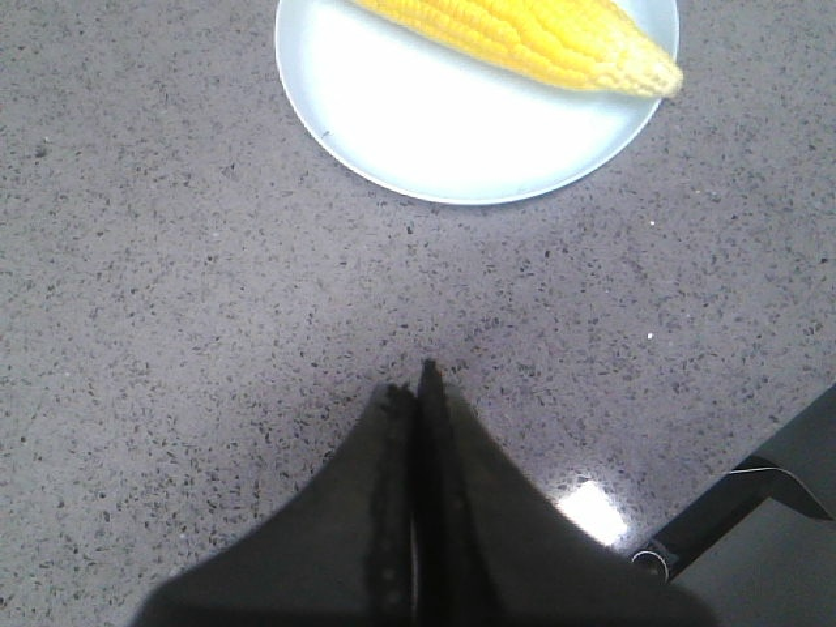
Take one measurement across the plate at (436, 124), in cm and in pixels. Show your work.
True span ≈ 15.0 cm
Edge pixels: (279, 66), (596, 168)
Span in the image = sqrt((596 - 279)^2 + (168 - 66)^2) = 333 px
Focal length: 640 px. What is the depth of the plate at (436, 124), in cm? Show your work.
Depth = focal length * true span / span in the image = 640 * 15.0 / 333 = 28.8 cm
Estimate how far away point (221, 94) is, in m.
0.316
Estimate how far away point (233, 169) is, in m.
0.303
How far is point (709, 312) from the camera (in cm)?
26.9
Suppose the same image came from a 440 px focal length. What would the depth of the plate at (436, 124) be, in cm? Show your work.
Depth = focal length * true span / span in the image = 440 * 15.0 / 333 = 19.8 cm
